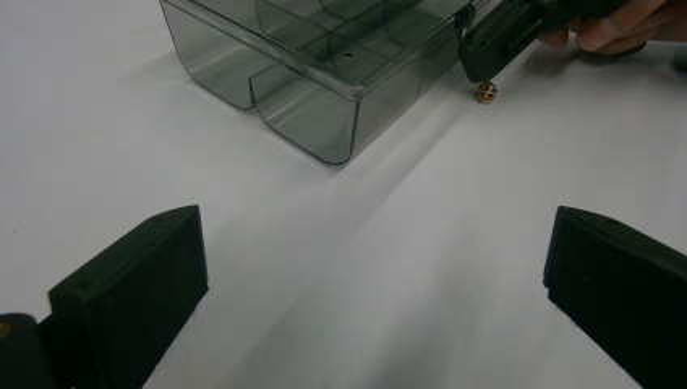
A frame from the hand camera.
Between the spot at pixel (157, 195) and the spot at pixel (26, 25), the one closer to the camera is the spot at pixel (157, 195).
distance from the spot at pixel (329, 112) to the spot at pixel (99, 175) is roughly 109 mm
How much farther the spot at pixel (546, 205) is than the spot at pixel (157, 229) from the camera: 96 mm.
